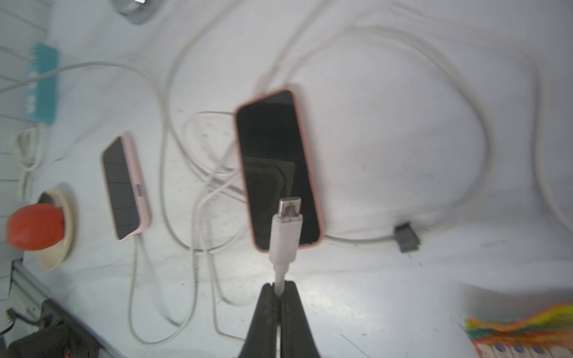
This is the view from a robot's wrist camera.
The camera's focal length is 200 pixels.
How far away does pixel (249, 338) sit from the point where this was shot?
0.064 meters
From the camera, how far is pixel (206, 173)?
0.259 meters
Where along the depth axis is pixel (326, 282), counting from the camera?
0.194 meters
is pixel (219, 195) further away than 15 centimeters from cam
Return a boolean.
True
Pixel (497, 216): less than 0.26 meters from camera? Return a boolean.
True
